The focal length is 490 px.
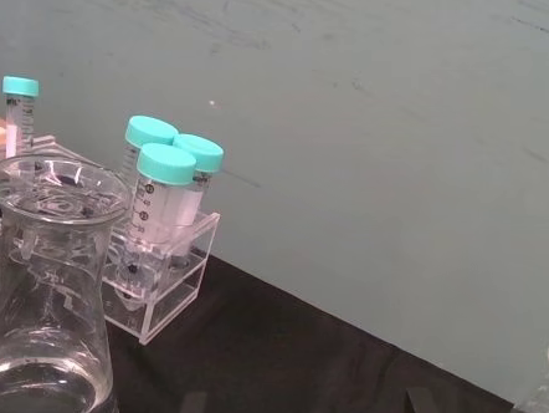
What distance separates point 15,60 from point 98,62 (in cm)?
16.5

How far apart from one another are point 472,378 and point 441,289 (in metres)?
0.148

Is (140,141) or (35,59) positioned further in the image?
(35,59)

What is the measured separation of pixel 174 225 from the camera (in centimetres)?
31.6

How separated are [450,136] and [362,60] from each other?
0.481 feet

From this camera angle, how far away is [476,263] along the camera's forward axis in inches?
25.80

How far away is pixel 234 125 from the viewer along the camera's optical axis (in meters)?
0.709

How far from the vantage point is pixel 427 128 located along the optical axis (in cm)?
62.6

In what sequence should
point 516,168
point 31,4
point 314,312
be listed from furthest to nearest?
1. point 31,4
2. point 516,168
3. point 314,312

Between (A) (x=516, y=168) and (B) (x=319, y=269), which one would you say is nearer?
(A) (x=516, y=168)

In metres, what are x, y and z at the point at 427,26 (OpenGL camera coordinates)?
(0.183, 0.214, -0.593)

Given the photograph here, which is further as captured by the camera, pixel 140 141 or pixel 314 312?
pixel 314 312

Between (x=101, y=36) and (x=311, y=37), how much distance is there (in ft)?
1.062

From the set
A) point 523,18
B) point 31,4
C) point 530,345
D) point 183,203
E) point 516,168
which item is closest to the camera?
point 183,203

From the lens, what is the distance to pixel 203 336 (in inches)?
13.83

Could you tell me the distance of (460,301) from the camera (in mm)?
677

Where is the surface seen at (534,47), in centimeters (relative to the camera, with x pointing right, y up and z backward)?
(29.7, 18.0, -56.4)

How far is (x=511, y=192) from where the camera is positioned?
2.022 feet

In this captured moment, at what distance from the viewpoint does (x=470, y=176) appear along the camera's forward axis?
62.6 centimetres

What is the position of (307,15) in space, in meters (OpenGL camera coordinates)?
(0.042, 0.243, -0.634)

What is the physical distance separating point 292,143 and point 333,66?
11.6 centimetres

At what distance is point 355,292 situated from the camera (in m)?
0.722

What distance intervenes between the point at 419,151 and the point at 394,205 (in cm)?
8.1
